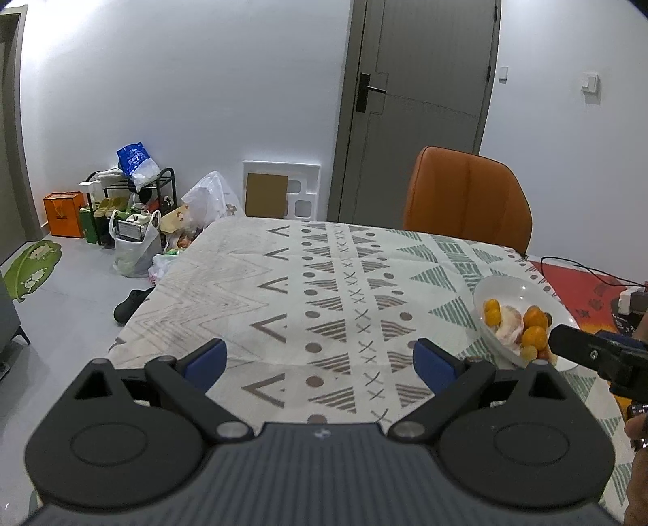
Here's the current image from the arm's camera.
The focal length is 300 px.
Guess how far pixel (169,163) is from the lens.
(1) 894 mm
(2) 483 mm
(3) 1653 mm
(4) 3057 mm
3
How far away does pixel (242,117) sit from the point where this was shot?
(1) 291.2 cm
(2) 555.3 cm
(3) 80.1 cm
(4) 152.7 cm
4
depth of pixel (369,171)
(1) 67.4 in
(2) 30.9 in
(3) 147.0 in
1
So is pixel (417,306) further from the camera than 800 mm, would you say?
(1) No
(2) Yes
1
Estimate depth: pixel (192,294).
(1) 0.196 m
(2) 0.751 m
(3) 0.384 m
3
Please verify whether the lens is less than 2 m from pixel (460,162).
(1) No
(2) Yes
2
